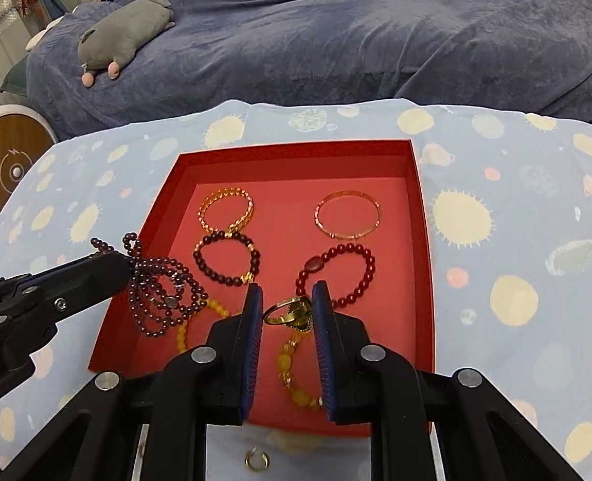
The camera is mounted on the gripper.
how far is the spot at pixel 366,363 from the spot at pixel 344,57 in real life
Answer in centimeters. approximately 79 centimeters
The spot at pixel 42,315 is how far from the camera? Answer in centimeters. approximately 8 centimeters
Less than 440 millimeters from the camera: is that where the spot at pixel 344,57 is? no
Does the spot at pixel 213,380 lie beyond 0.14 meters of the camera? no
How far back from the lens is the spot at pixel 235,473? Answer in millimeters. approximately 185 millimeters
